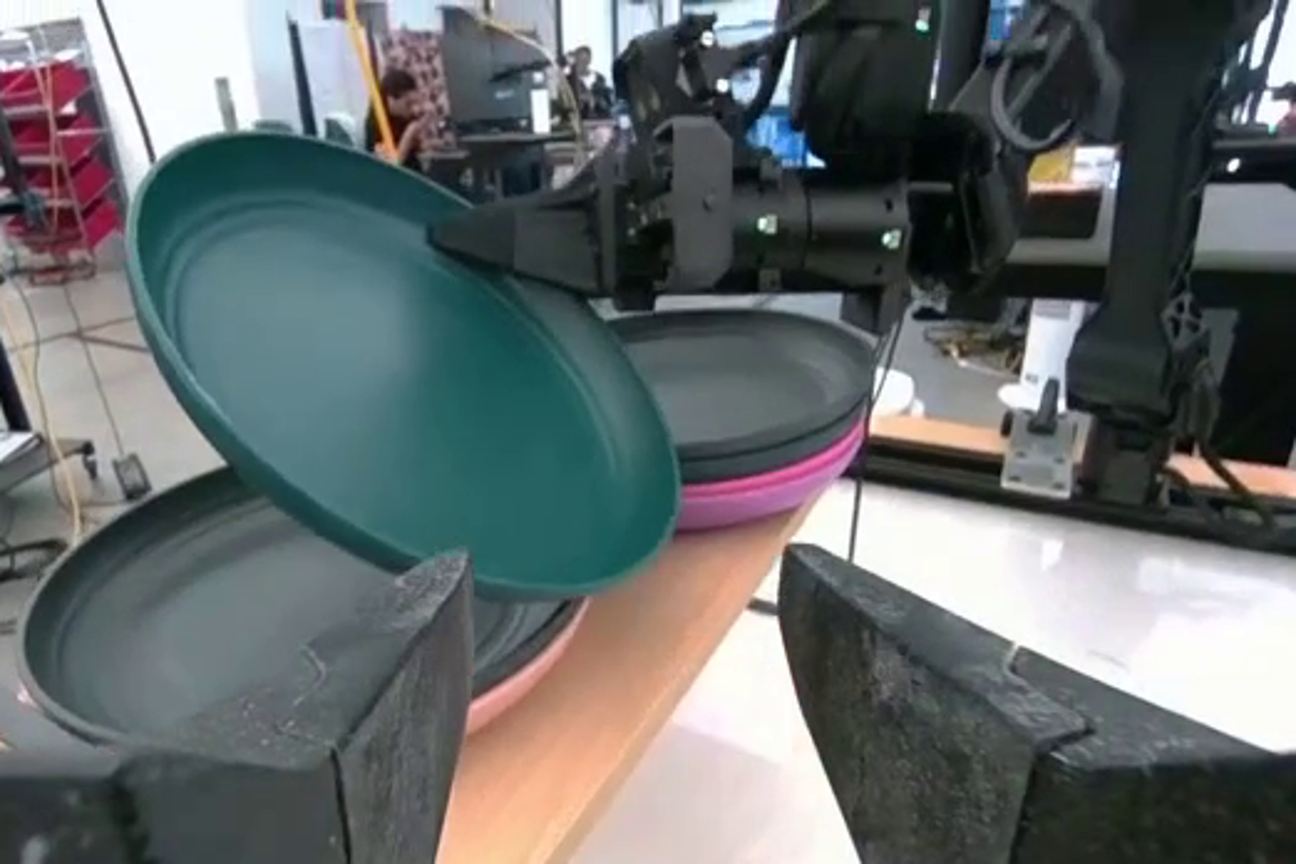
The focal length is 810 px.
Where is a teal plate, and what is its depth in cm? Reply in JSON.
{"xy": [408, 386], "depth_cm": 29.5}
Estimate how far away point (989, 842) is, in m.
0.063
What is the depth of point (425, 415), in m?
0.290
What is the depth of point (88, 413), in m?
3.343
